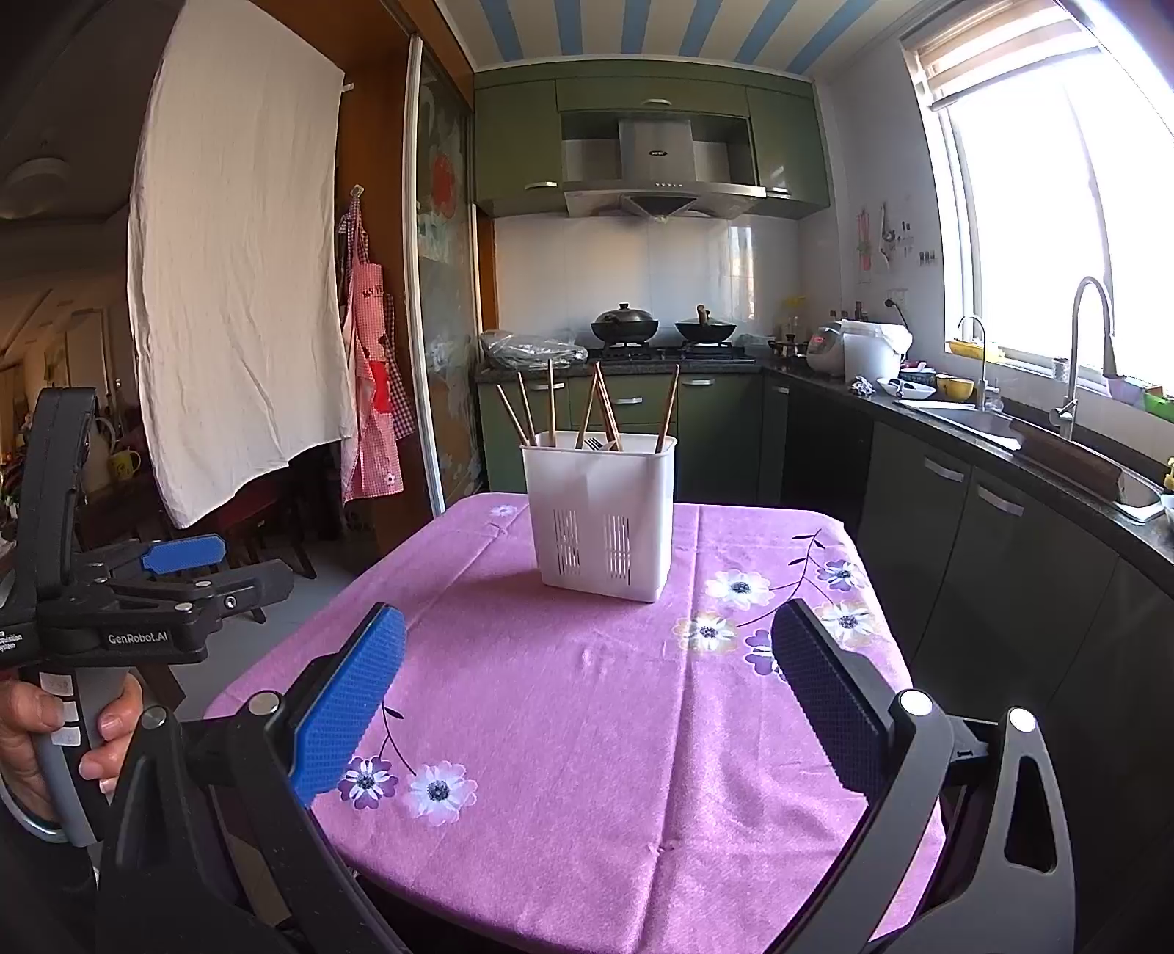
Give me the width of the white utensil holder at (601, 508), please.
I'd put it at 14.1 cm.
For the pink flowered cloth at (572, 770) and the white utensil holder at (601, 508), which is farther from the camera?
Looks like the white utensil holder.
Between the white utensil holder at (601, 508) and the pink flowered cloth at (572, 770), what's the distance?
It comes to 23.6 cm.
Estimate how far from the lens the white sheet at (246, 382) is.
That's 90.6 cm.
